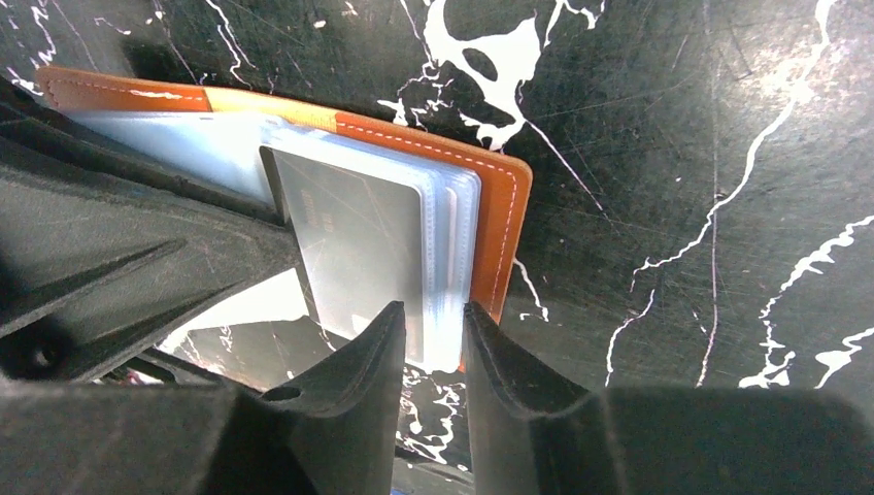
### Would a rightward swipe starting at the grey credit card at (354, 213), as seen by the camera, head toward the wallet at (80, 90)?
No

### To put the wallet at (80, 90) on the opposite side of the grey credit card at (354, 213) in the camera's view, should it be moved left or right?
Right

